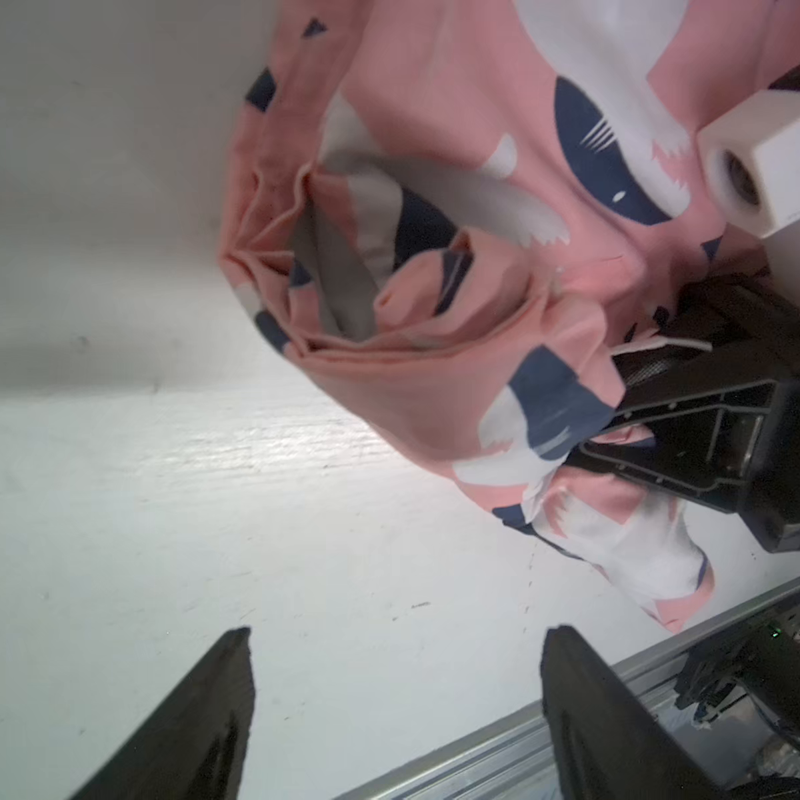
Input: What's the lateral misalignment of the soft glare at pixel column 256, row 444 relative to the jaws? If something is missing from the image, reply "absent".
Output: Left 4.9 centimetres
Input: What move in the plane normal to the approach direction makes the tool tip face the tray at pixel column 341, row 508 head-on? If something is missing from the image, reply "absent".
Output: absent
